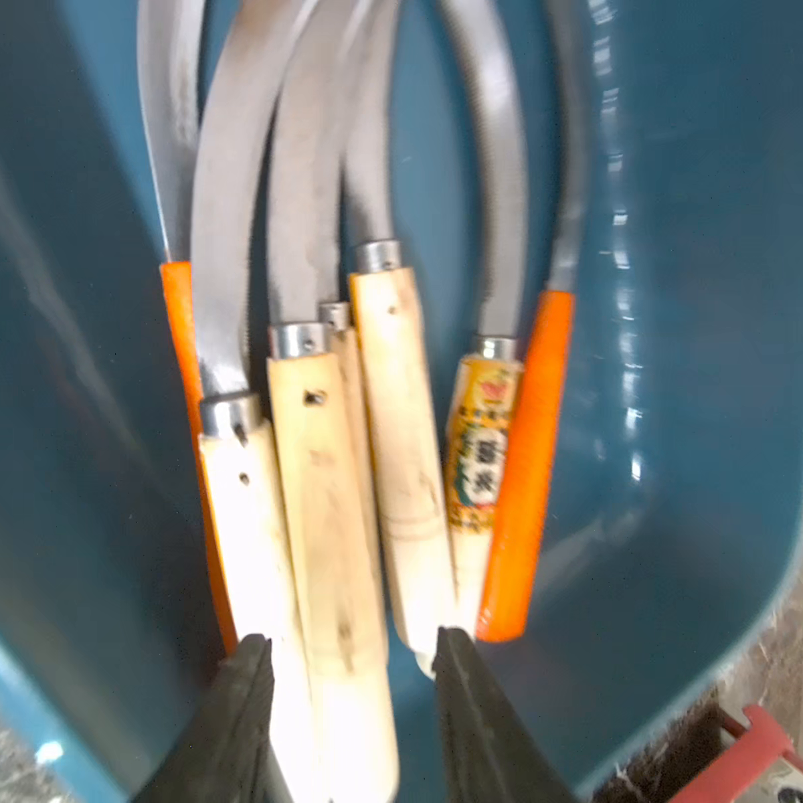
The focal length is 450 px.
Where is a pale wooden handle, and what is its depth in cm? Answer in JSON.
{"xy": [384, 294], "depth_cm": 13.7}
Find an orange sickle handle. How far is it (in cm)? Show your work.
Pixel: (531, 436)
Opposite edges: (499, 641), (557, 291)
Size in the image = sqrt((557 - 499)^2 + (641 - 291)^2) = 355 px
Physical size ≈ 14.2 cm
Distance = focal length * physical size / size in the image = 450 * 14.2 / 355 = 18.0 cm
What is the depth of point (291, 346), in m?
0.119
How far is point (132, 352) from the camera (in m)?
0.132
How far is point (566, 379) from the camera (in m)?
0.203
